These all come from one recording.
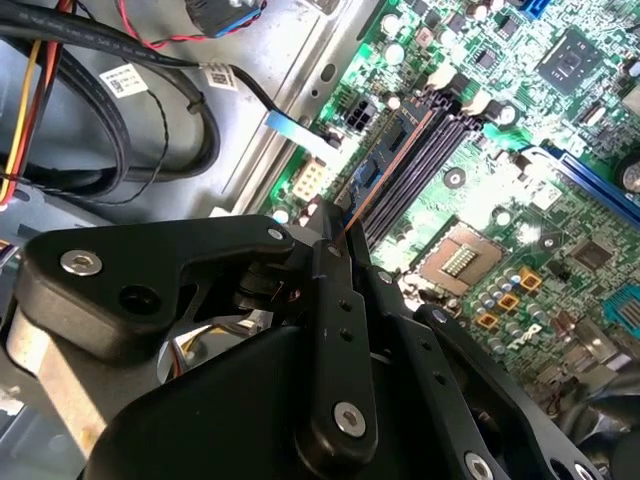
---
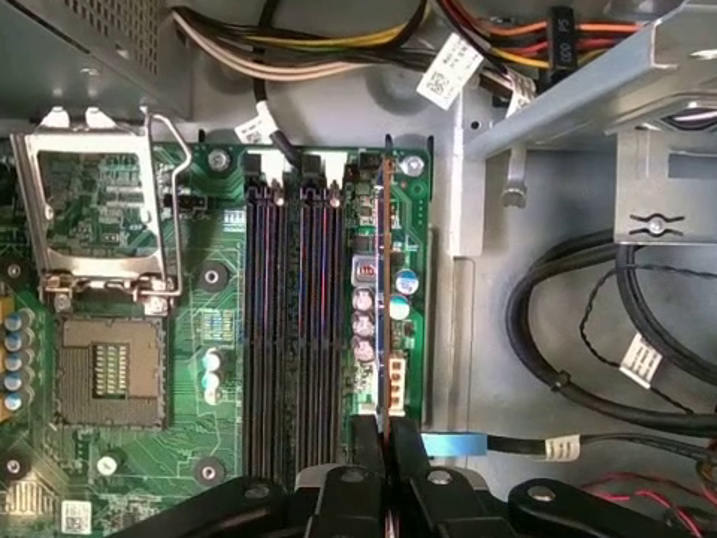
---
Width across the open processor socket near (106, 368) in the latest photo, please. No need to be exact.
Close to 4cm.
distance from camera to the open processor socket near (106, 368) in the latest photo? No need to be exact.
The depth is 22cm.
